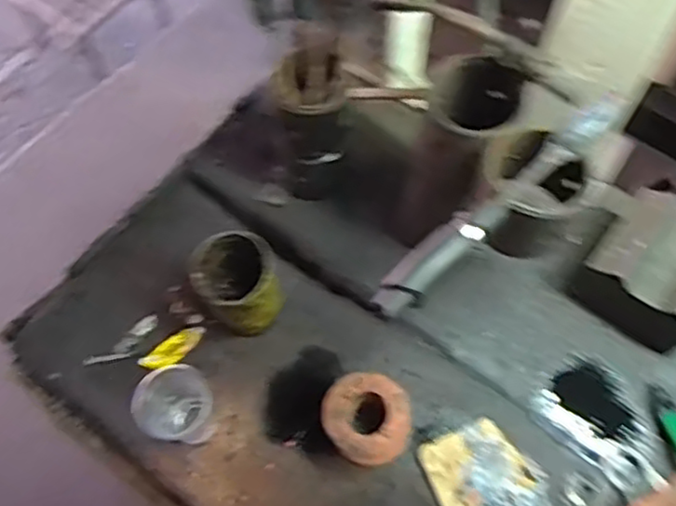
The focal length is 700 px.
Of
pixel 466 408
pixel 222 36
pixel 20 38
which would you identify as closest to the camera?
pixel 466 408

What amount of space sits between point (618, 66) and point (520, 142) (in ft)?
1.148

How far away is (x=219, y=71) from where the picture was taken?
2058 millimetres

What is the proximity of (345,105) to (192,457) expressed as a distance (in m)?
0.389

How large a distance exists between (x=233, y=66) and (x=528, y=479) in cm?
165.5

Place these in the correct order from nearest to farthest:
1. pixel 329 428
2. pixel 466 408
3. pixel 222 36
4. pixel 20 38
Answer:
pixel 329 428, pixel 466 408, pixel 222 36, pixel 20 38

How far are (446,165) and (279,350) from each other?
0.281 metres

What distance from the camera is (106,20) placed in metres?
2.286

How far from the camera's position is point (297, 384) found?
29.02 inches

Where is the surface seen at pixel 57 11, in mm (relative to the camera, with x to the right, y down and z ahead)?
(-990, -852, 2463)

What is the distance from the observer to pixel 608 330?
0.772 metres

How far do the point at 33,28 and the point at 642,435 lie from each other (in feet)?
7.986

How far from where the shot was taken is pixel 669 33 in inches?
31.57

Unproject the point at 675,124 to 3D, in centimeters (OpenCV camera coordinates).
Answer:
(52.6, -20.1, 108.8)

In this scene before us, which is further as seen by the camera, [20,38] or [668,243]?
[20,38]

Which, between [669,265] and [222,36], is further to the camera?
[222,36]

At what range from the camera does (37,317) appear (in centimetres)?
76.4

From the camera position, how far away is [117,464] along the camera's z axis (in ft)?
2.407

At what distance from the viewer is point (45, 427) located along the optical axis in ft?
5.250

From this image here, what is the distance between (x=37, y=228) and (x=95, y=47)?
879 millimetres

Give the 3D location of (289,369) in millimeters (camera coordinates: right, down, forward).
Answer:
(-53, 126, 751)

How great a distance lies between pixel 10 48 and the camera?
8.020 ft

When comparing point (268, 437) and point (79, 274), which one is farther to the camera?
point (79, 274)
